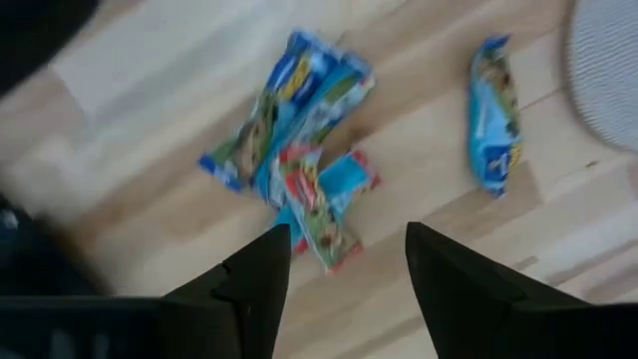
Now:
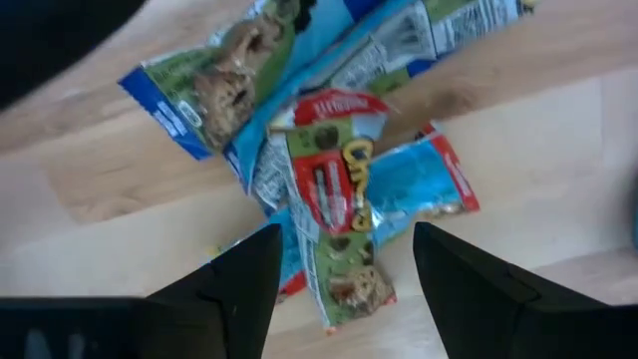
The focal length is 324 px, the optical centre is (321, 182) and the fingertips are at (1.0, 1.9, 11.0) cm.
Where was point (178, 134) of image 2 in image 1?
[226, 182]
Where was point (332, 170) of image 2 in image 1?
[302, 180]
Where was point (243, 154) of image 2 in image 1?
[261, 182]
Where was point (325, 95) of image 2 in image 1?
[291, 147]
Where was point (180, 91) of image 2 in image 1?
[226, 159]
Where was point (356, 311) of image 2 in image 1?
[339, 254]
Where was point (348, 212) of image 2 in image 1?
[313, 197]
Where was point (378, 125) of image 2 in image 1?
[315, 155]
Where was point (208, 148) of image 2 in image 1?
[243, 184]
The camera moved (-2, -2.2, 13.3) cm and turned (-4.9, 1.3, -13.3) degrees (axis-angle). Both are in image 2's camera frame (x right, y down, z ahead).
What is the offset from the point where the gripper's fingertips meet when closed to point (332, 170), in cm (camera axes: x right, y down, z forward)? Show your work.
Match in image 1: (302, 180)
Lens distortion: small
Corrected for the turn = (302, 180) rotated by (4.9, -1.3, 13.3) degrees = (299, 147)
Disparity in x = 299 - 332 = -33 px
Pixels from centre = 299 - 321 = -22 px
Depth = (focal length · move right - pixels from centre · move ahead) / disparity = (324 · (-2) - (-22) · 13.3) / (-33) = (-648 - (-292.6)) / (-33) = -355.4 / (-33) = 10.8 cm
Right of the camera = (x - centre x) · depth / focal length = (332 - 321) · 10.8 / 324 = 0.4 cm
Down from the camera = (y - centre y) · depth / focal length = (170 - 182) · 10.8 / 324 = -0.4 cm
From the fingertips = (right, down, depth) - fingertips = (0.4, -0.4, 10.8) - (1.0, 1.9, 11.0) = (-0.6, -2.3, -0.2) cm
Is that point where the fingertips would close? no
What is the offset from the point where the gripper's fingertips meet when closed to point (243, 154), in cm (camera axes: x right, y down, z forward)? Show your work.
Match in image 1: (261, 182)
Lens distortion: small
Corrected for the turn = (261, 182) rotated by (4.9, -1.3, 13.3) degrees = (258, 140)
Disparity in x = 258 - 243 = 15 px
Pixels from centre = 258 - 321 = -63 px
Depth = (focal length · move right - pixels from centre · move ahead) / disparity = (324 · (-2) - (-63) · 13.3) / 15 = (-648 - (-837.9)) / 15 = 189.9 / 15 = 12.7 cm
Right of the camera = (x - centre x) · depth / focal length = (243 - 321) · 12.7 / 324 = -3.1 cm
Down from the camera = (y - centre y) · depth / focal length = (154 - 182) · 12.7 / 324 = -1.1 cm
From the fingertips = (right, down, depth) - fingertips = (-3.1, -1.1, 12.7) - (1.0, 1.9, 11.0) = (-4.1, -3.0, 1.7) cm
Is that point where the fingertips would close? no
